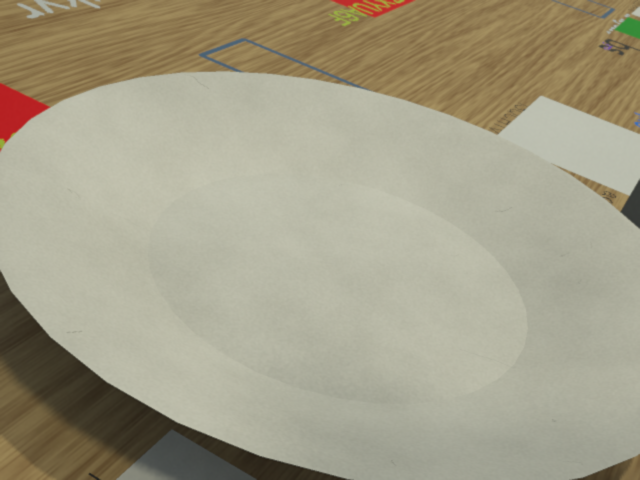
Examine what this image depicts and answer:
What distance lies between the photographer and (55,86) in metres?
0.317

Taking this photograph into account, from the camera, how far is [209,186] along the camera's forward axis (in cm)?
27.4

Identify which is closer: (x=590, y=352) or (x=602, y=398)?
(x=602, y=398)

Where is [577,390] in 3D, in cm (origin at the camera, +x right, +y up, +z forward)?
(6.1, -3.5, 21.5)

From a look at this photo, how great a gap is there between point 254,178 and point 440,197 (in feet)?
0.199

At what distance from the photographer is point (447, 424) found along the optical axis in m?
0.199

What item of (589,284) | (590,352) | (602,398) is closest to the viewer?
(602,398)

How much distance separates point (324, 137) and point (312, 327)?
9.7 centimetres

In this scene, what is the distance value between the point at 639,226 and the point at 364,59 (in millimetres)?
147

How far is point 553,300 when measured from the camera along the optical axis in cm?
25.6

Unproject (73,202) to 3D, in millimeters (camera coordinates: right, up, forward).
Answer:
(-63, 10, 234)

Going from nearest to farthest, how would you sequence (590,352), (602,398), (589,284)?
(602,398) → (590,352) → (589,284)

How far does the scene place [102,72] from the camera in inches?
13.22

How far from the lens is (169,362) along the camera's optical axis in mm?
191

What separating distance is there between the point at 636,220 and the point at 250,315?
17.0 centimetres

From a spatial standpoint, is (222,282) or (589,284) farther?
(589,284)

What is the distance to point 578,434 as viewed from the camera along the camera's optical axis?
19.4 centimetres

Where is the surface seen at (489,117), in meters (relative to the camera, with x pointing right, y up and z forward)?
(0.071, 0.051, 0.383)

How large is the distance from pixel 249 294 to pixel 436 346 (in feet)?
0.161

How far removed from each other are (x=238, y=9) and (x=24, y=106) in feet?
0.510

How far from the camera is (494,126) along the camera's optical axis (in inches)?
14.79

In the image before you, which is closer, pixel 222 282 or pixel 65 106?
pixel 222 282

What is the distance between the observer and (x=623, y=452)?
0.610 feet
